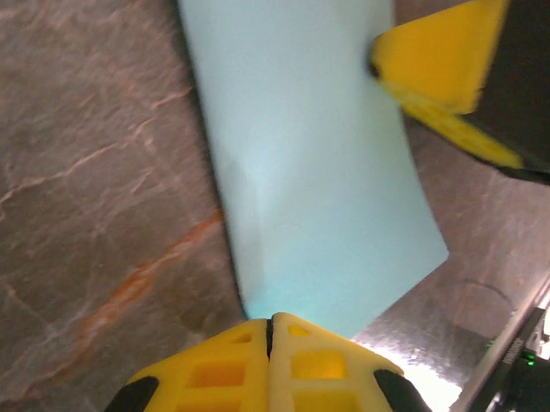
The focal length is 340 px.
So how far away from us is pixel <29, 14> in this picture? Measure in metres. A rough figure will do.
Roughly 0.06 metres from the viewpoint.
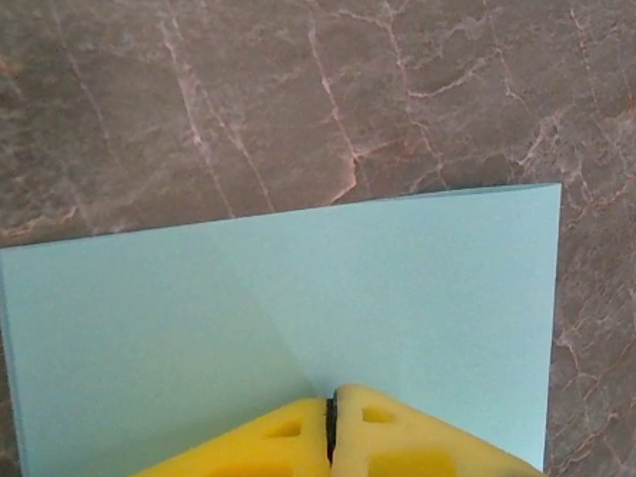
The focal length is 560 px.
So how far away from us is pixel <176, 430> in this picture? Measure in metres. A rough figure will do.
Roughly 0.08 metres from the viewpoint.
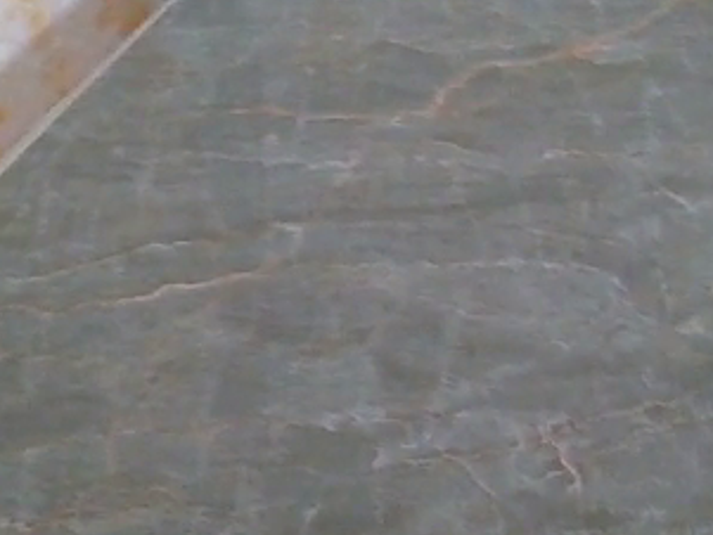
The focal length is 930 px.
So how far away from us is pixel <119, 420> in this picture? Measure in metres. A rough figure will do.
Roughly 0.25 metres from the viewpoint.
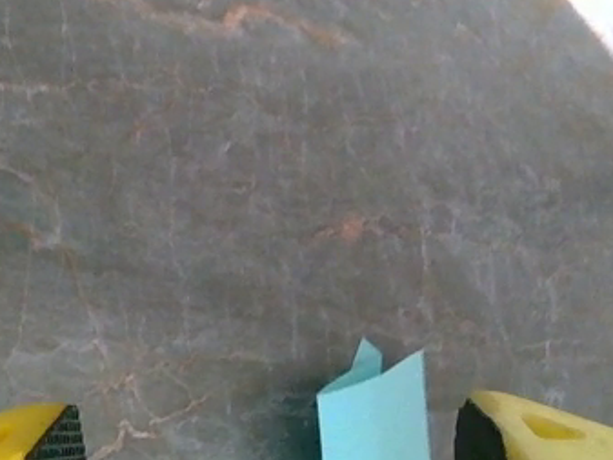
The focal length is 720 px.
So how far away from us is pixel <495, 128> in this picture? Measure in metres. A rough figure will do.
Roughly 0.49 metres from the viewpoint.
